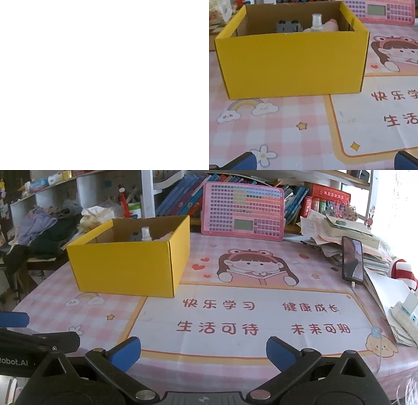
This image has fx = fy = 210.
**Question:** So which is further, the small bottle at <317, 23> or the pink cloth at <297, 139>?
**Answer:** The small bottle.

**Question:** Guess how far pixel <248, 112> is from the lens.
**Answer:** Around 340mm.

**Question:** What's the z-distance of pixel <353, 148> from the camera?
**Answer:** Around 281mm.

